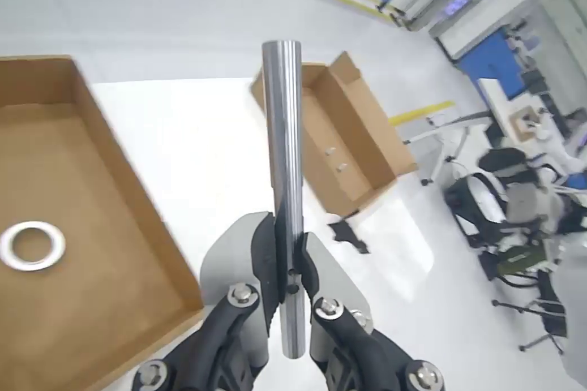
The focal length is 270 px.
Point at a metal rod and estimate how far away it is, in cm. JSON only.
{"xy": [281, 55], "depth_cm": 9.9}
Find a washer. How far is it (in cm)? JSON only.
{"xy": [6, 253], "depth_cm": 25.9}
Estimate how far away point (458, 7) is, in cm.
411.1
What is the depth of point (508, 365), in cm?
216.1
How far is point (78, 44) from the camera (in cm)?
105.5
